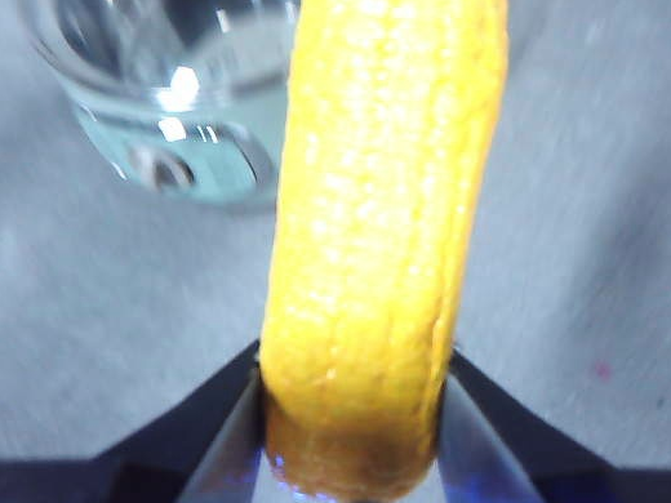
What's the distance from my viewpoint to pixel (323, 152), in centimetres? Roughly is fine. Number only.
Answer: 12
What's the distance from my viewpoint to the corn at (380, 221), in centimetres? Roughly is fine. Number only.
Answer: 12
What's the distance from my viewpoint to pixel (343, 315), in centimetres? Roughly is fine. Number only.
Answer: 13
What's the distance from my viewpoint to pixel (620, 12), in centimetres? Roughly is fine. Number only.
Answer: 46
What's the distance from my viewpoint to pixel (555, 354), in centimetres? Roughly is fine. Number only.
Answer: 37
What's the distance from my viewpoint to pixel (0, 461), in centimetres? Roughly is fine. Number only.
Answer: 8
